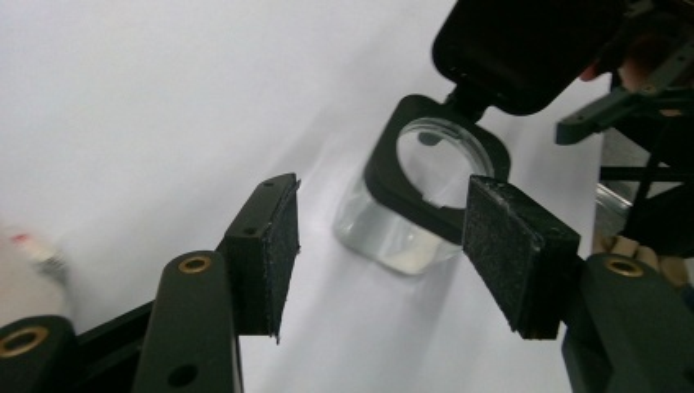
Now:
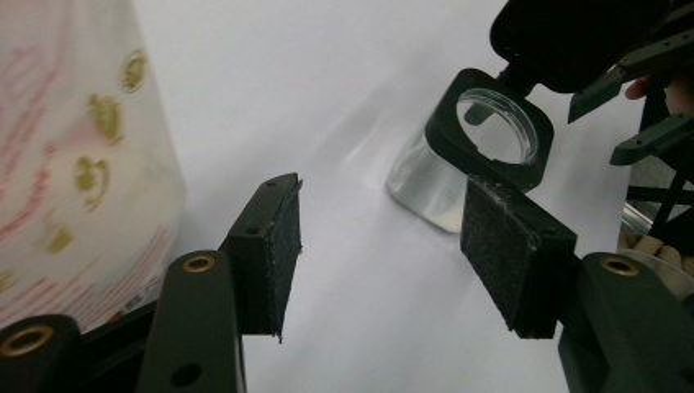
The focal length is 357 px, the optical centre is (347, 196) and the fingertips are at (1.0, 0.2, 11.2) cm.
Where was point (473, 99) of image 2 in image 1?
[419, 128]
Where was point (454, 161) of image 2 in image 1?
[397, 209]
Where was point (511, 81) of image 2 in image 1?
[460, 104]
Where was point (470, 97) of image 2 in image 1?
[415, 127]
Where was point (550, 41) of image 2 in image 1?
[499, 60]
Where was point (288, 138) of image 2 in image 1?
[221, 182]
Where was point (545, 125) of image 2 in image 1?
[501, 153]
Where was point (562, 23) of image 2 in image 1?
[510, 40]
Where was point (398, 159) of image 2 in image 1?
[344, 198]
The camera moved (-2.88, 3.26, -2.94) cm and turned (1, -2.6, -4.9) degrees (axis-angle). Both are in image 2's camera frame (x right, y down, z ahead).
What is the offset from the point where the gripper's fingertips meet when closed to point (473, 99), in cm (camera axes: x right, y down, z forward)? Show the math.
In image 1: (419, 128)
Lens distortion: small
Corrected for the turn = (419, 128) rotated by (-1, 2.6, 4.9) degrees = (441, 141)
Parallax in y = 141 − 99 = 42 px
Pixels from centre = 141 − 196 = -55 px
Depth = (focal length × move down − pixels from centre × move ahead) ÷ parallax = (357 × 3.26 − (-55) × (-2.94)) ÷ 42 = (1163.82 − 161.7) ÷ 42 = 1002.12 ÷ 42 = 23.9 cm
Right of the camera ≈ 8.5 cm
Down from the camera ≈ -6.6 cm
From the fingertips = (right, down, depth) − fingertips = (8.5, -6.6, 23.9) − (1.0, 0.2, 11.2) = (7.5, -6.8, 12.7) cm
Between the fingers? no
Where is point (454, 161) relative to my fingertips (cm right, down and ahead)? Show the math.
In image 1: (397, 209)
Lens distortion: small
Corrected for the turn = (397, 209) rotated by (-1, 2.6, 4.9) degrees = (412, 220)
Parallax in y = 220 − 161 = 59 px
Pixels from centre = 220 − 196 = 24 px
Depth = (focal length × move down − pixels from centre × move ahead) ÷ parallax = (357 × 3.26 − 24 × (-2.94)) ÷ 59 = (1163.82 − (-70.56)) ÷ 59 = 1234.38 ÷ 59 = 20.9 cm
Right of the camera = (x − centre x) × depth ÷ focal length = (454 − 347) × 20.9 ÷ 357 = 6.3 cm
Down from the camera = (y − centre y) × depth ÷ focal length = (161 − 196) × 20.9 ÷ 357 = -2.0 cm
From the fingertips = (right, down, depth) − fingertips = (6.3, -2.0, 20.9) − (1.0, 0.2, 11.2) = (5.3, -2.2, 9.7) cm
Between the fingers? no
